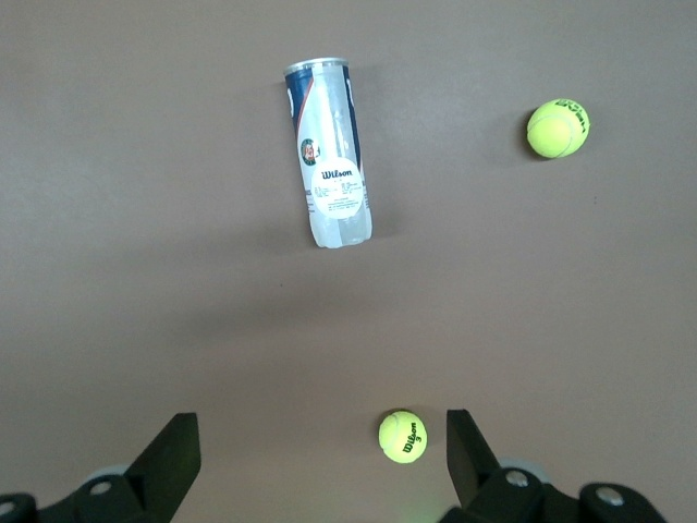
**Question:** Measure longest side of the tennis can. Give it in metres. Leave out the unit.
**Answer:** 0.208

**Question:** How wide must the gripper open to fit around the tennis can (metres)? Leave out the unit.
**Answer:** 0.072

